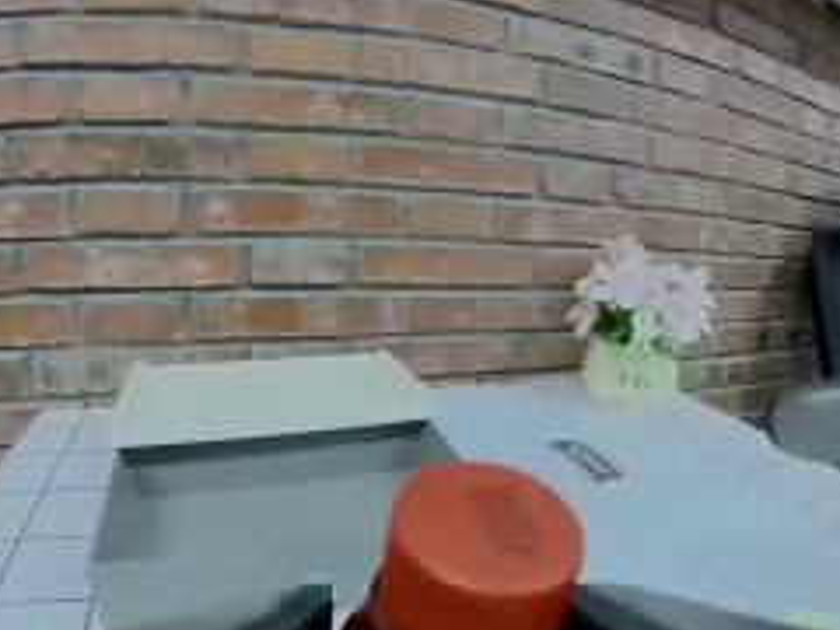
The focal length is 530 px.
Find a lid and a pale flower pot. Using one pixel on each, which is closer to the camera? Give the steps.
Lid: at (484, 554), depth ≈ 7.4 cm
Pale flower pot: at (617, 372), depth ≈ 63.9 cm
Depths: 7.4 < 63.9
Closer to the camera: lid
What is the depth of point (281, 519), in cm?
38.7
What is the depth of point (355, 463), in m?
0.43
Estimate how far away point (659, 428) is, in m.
0.58
